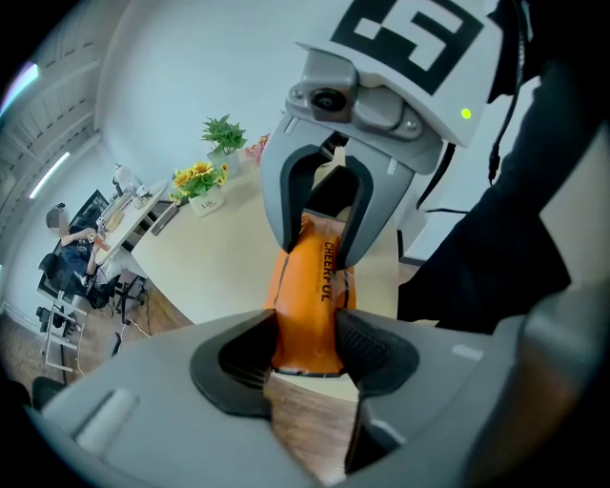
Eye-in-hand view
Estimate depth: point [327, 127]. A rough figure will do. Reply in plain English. The range from the camera to point [327, 127] is 3 inches.
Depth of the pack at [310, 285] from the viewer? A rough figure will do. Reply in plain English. Along the camera's viewing axis, the pack at [310, 285] is 4 inches out.
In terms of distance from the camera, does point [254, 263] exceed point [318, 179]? No.
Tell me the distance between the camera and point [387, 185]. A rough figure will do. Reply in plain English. Along the camera's viewing axis, point [387, 185] is 3 inches out.
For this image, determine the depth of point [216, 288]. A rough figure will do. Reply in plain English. The distance from the camera to point [216, 288] is 11 inches.
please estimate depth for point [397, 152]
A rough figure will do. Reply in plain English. From the look of it, point [397, 152] is 3 inches from the camera.
